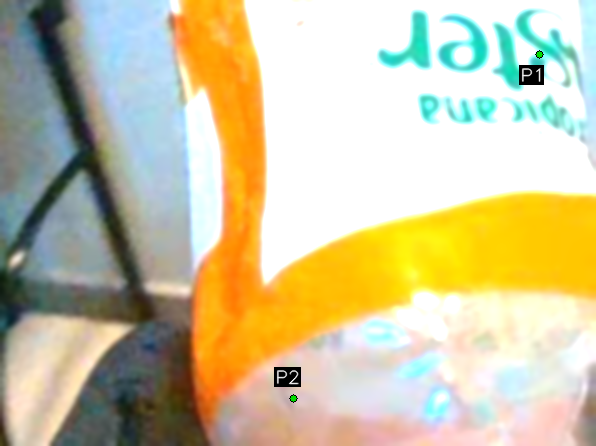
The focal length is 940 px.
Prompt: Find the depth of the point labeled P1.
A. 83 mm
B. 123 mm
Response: A

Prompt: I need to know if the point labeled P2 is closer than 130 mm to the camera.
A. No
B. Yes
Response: B

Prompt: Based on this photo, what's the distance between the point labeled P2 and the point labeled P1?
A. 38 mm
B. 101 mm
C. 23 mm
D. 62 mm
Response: A

